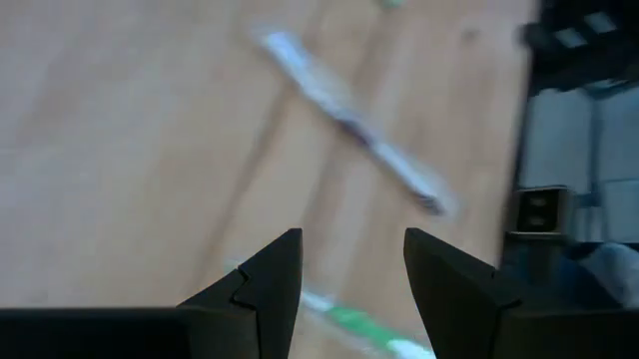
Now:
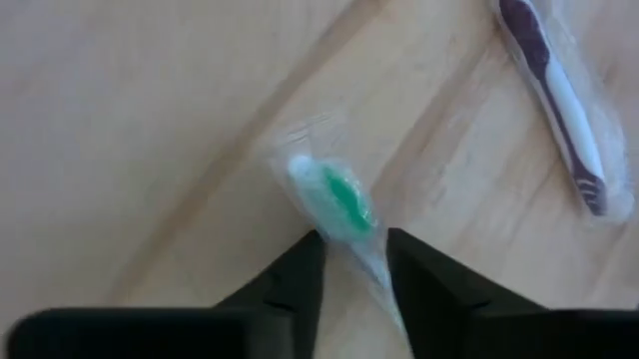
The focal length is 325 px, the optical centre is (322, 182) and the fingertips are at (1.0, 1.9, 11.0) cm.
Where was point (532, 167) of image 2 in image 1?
[390, 198]
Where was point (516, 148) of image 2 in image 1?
[375, 190]
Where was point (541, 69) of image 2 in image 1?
[374, 148]
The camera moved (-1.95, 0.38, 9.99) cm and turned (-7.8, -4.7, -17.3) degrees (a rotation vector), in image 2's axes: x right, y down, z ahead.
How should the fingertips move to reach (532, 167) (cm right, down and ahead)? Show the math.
In image 1: (390, 198)
Lens distortion: small
With the camera's turn undone = (390, 198) rotated by (7.8, 4.7, 17.3) degrees = (417, 178)
Disparity in x = 417 − 532 = -115 px
Pixels from centre = 417 − 322 = 95 px
Depth = (focal length × move right − pixels from centre × move ahead) ÷ disparity = (325 × (-1.95) − 95 × 9.99) ÷ (-115) = (-633.75 − 949.05) ÷ (-115) = -1582.8 ÷ (-115) = 13.8 cm
Right of the camera ≈ 9.1 cm
Down from the camera ≈ -0.7 cm
From the fingertips = (right, down, depth) − fingertips = (9.1, -0.7, 13.8) − (1.0, 1.9, 11.0) = (8.1, -2.6, 2.8) cm
Between the fingers? no
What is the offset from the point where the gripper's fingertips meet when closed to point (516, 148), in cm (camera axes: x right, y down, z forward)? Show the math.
In image 1: (375, 190)
Lens distortion: small
With the camera's turn undone = (375, 190) rotated by (7.8, 4.7, 17.3) degrees = (404, 166)
Disparity in x = 404 − 516 = -112 px
Pixels from centre = 404 − 322 = 82 px
Depth = (focal length × move right − pixels from centre × move ahead) ÷ disparity = (325 × (-1.95) − 82 × 9.99) ÷ (-112) = (-633.75 − 819.18) ÷ (-112) = -1452.93 ÷ (-112) = 13.0 cm
Right of the camera = (x − centre x) × depth ÷ focal length = (516 − 322) × 13.0 ÷ 325 = 7.8 cm
Down from the camera = (y − centre y) × depth ÷ focal length = (148 − 182) × 13.0 ÷ 325 = -1.4 cm
From the fingertips = (right, down, depth) − fingertips = (7.8, -1.4, 13.0) − (1.0, 1.9, 11.0) = (6.8, -3.3, 2.0) cm
Between the fingers? no
